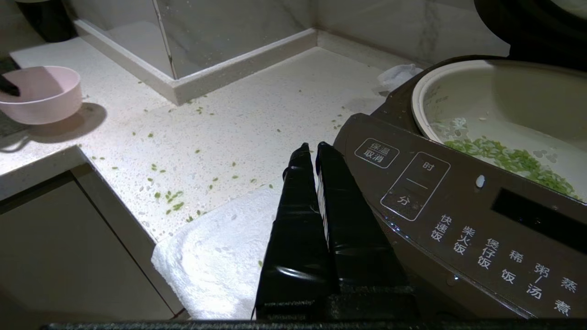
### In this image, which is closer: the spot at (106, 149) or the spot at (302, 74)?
the spot at (106, 149)

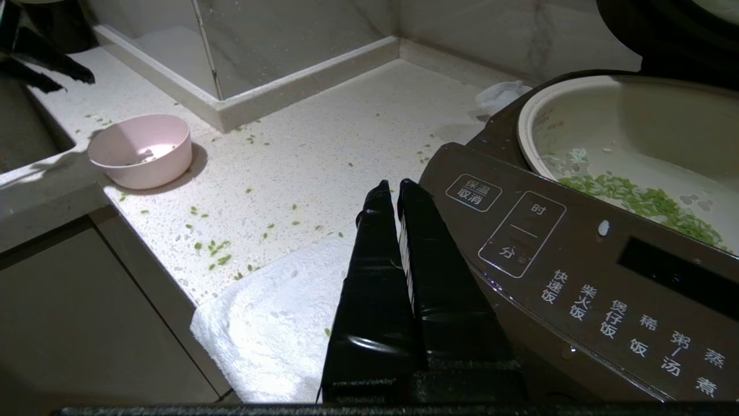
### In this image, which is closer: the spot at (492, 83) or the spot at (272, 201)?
the spot at (272, 201)

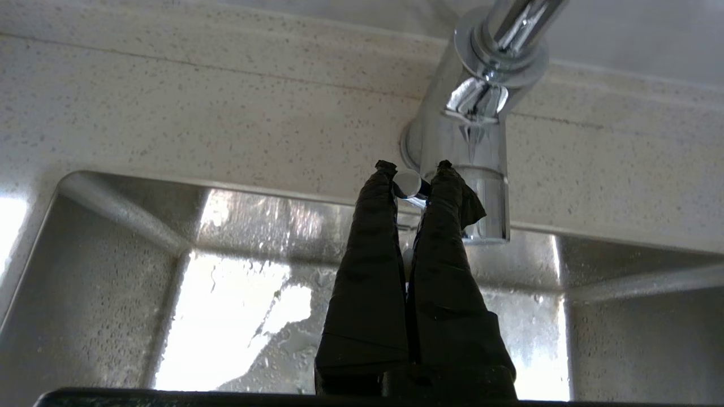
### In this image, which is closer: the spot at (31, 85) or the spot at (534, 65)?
the spot at (534, 65)

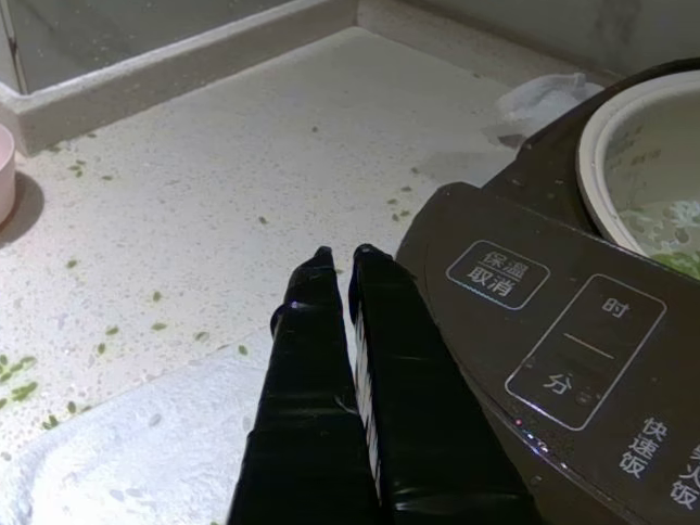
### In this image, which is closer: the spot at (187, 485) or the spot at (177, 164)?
the spot at (187, 485)

